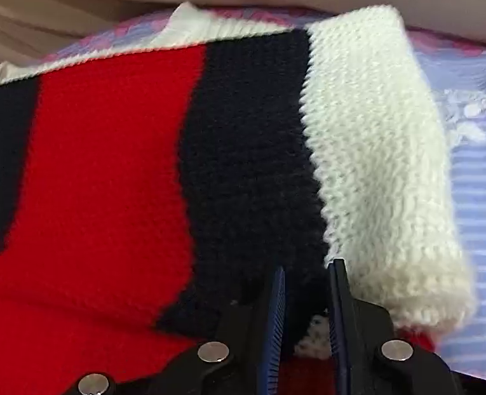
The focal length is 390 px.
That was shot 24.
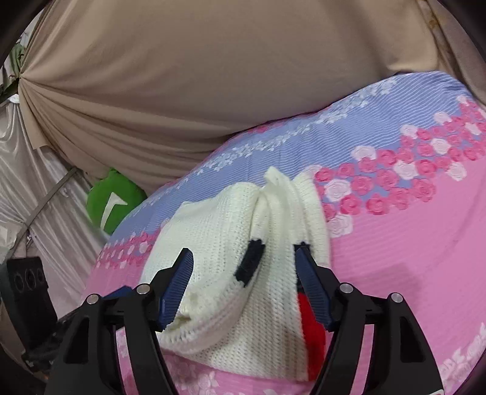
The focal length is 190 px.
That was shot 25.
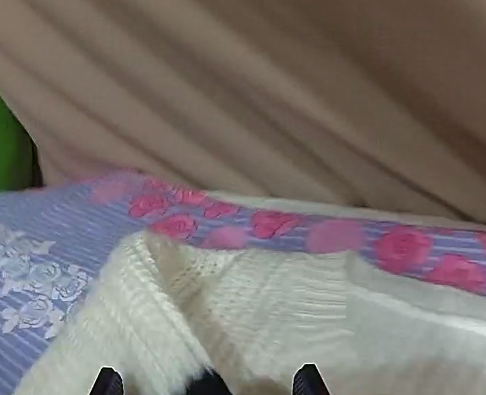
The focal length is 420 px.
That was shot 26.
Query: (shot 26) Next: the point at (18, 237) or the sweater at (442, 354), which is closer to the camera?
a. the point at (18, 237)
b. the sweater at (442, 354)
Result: b
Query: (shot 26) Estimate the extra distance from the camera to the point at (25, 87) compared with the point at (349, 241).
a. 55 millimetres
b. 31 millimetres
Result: a
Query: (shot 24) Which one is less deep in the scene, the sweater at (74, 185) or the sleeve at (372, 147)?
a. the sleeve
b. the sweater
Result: a
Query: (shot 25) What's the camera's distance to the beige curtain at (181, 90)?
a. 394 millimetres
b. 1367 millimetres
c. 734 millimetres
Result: a
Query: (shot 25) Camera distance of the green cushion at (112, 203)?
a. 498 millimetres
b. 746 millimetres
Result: b
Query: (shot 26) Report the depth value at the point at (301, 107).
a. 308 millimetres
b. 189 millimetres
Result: b
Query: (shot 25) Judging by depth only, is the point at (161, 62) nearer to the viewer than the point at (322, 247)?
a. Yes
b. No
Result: b
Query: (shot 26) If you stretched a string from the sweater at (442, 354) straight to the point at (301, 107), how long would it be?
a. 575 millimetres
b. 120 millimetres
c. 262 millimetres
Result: b
